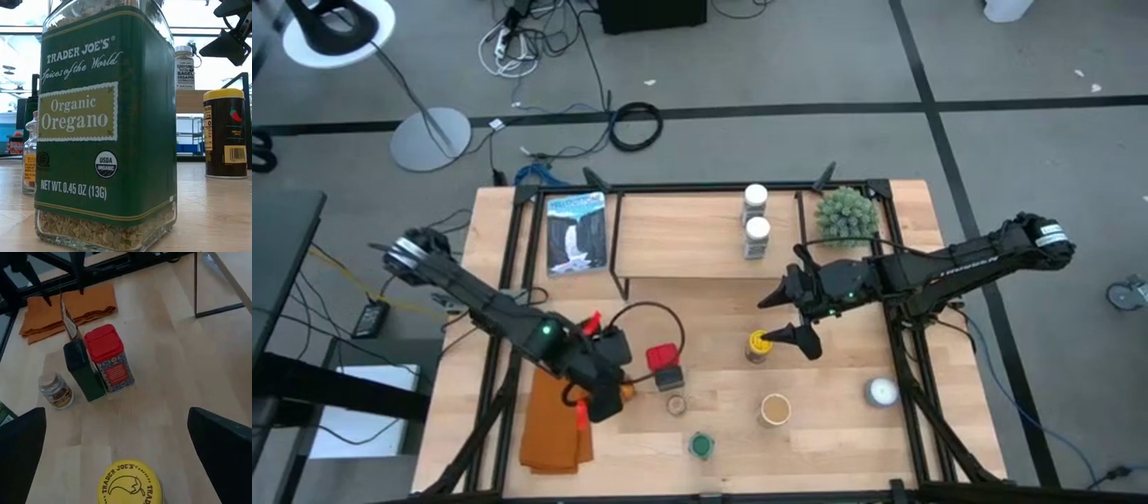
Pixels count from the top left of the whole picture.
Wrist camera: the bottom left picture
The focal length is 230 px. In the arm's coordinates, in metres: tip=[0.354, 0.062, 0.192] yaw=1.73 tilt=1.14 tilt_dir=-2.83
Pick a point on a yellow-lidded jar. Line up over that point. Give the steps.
Yellow-lidded jar: at (127, 481)
Spot straight below the gripper: (144, 478)
Gap right in the picture ≈ -0.013 m
Gap up in the picture ≈ -0.001 m
Picture right, in the arm's axes = (cos(yaw), sin(yaw)) = (cos(1.73), sin(1.73)) = (-0.159, 0.987)
Picture up, in the arm's axes = (-sin(yaw), cos(yaw)) = (-0.987, -0.159)
Move = gap right × picture right + gap up × picture up = -0.013 × (-0.159, 0.987) + (-0.001) × (-0.987, -0.159) = (0.003, -0.013) m
New position = tip + move = (0.354, 0.062) + (0.003, -0.013) = (0.357, 0.049) m
Length of the move = √(0.003² + (-0.013)²) = 0.013 m
Lined up before moving (within 0.02 m)? 0.013 < 0.02, so yes
